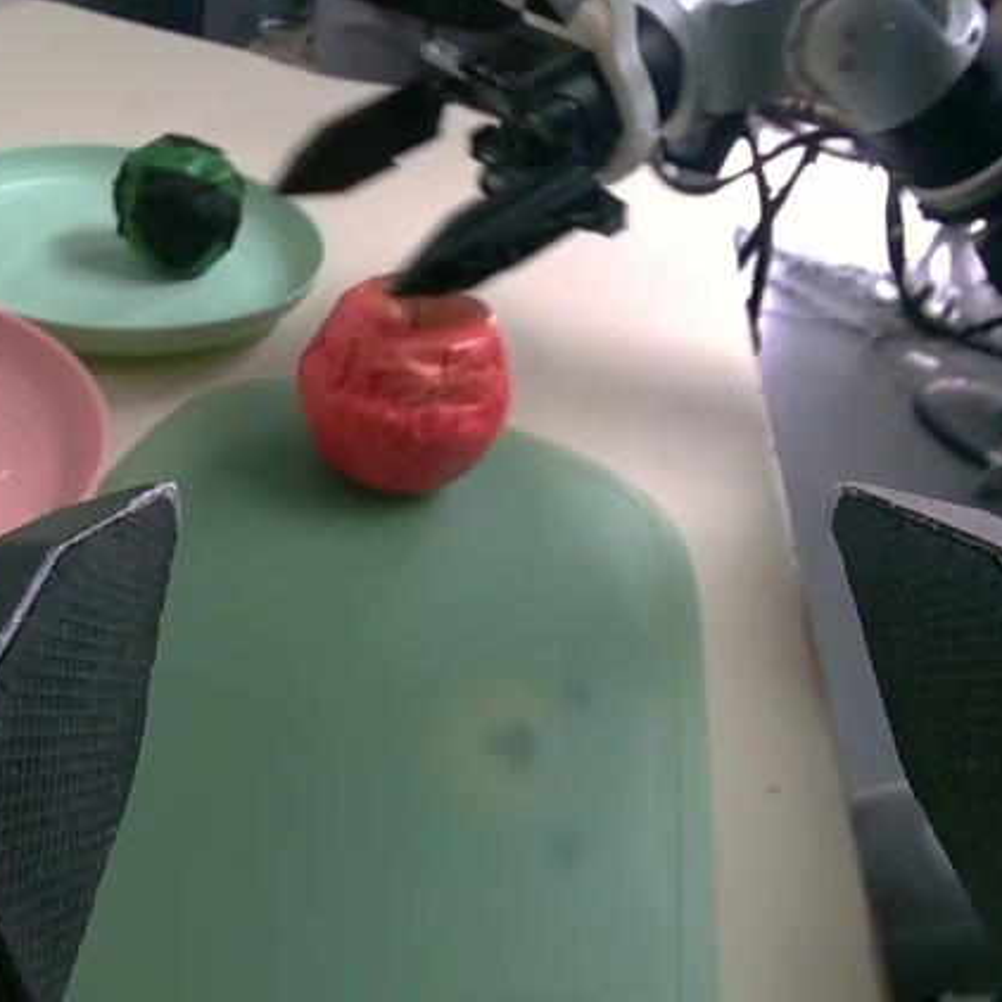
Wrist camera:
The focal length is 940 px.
- How wide must the gripper open to fit around the green-and-black ball located at <179, 200> in centimetres? Number only.
= 5.9
- Please compute the straight-line distance between the mint green plate located at <17, 255> and the reddish apple located at <402, 385>. (Unit: centimetres) Number only.
= 22.3
- Which of the two, the green-and-black ball located at <179, 200> or the reddish apple located at <402, 385>, is further from the camera?
= green-and-black ball
